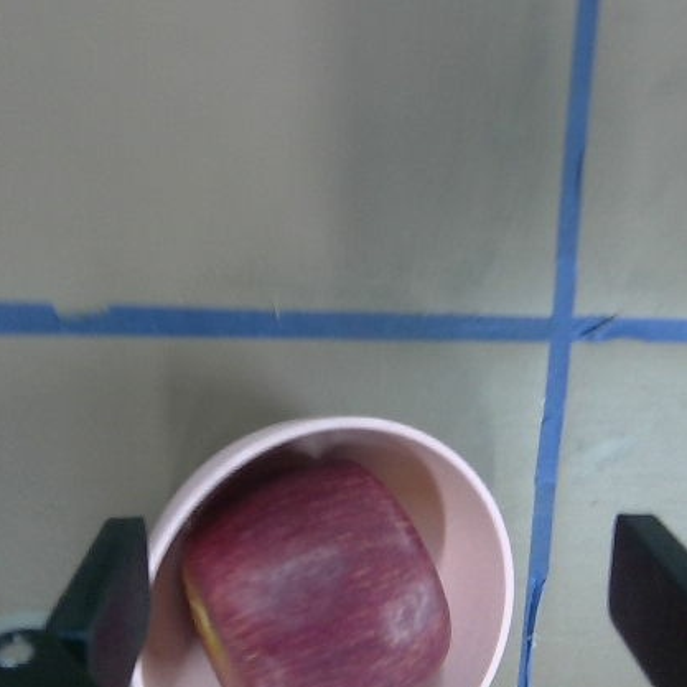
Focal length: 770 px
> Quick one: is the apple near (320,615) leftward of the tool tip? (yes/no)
yes
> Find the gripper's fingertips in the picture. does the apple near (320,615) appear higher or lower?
lower
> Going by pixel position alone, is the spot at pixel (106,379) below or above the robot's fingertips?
above
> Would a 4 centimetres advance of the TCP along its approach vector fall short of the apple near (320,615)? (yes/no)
yes
